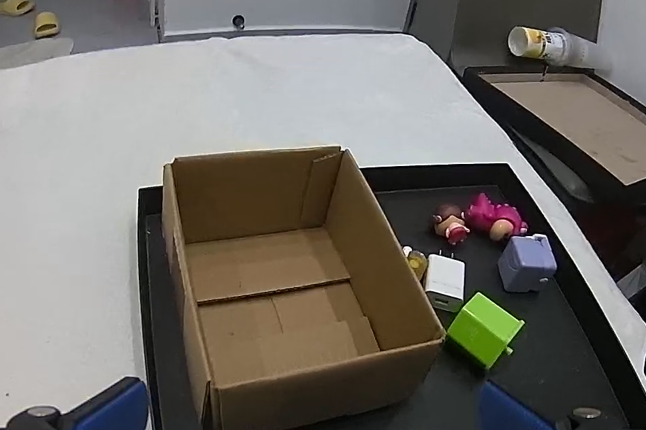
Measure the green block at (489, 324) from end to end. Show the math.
Physical size ≈ 4.7 cm
Edge pixels: (470, 355), (501, 307)
Apparent size = √((501 − 470)² + (355 − 307)²) = 57 px
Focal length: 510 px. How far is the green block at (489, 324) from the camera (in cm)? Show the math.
Depth = focal length × physical size ÷ apparent size = 510 × 4.7 ÷ 57 = 42.1 cm
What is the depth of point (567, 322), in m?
0.474
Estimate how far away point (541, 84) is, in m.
0.903
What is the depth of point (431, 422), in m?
0.385
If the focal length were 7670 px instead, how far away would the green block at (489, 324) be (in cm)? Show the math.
Depth = focal length × physical size ÷ apparent size = 7670 × 4.7 ÷ 57 = 632.4 cm
